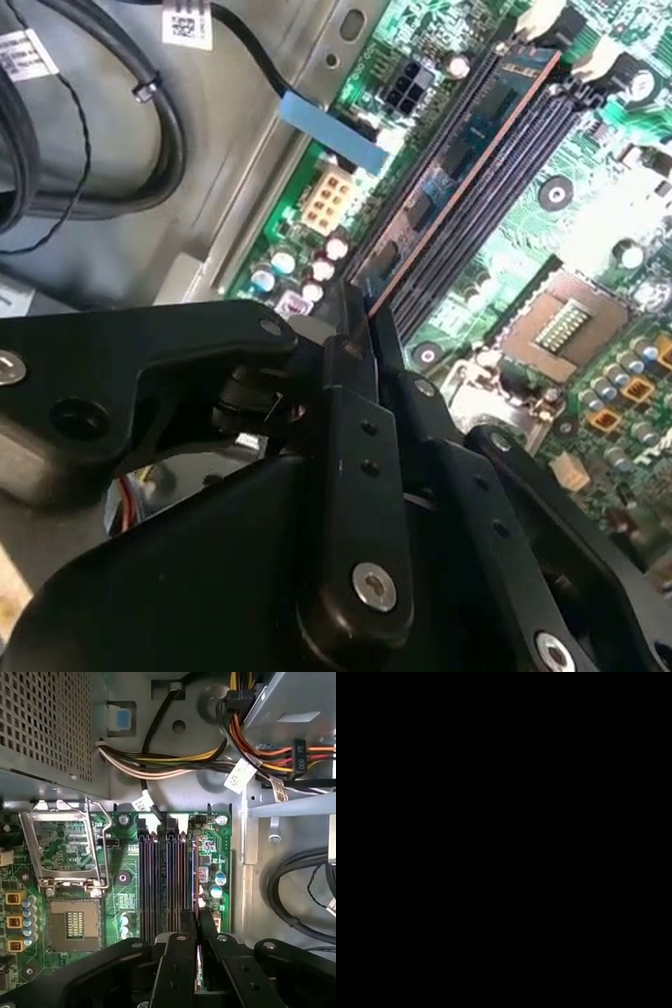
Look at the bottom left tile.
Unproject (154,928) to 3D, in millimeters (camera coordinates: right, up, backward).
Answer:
(-10, -66, -206)

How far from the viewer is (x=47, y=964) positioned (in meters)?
0.22

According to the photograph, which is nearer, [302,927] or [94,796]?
[94,796]

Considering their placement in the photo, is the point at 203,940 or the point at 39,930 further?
the point at 39,930

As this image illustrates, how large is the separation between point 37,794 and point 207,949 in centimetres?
12.4

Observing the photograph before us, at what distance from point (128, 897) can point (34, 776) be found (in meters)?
0.13

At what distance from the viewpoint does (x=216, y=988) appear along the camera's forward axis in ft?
0.33

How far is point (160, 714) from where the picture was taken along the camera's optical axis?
209 millimetres

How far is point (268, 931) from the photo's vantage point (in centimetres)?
22.2

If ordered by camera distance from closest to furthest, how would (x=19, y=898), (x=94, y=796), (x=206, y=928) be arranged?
(x=206, y=928), (x=94, y=796), (x=19, y=898)

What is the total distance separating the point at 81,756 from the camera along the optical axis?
0.16 m

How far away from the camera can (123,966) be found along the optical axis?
99 mm

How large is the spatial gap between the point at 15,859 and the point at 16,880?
0.02 m

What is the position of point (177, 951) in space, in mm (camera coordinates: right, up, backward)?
(4, -43, -105)

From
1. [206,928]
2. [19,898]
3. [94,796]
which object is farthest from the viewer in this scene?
[19,898]

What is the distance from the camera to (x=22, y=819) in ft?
0.61

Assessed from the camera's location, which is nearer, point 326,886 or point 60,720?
point 60,720

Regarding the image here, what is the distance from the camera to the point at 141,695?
20.9cm

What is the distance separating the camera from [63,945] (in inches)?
8.40

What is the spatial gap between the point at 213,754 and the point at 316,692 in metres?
0.09

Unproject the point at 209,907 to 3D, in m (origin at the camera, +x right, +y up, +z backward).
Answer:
(0.031, -0.050, -0.203)

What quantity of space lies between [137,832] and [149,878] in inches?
1.42

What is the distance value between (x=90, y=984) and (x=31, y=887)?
148 millimetres
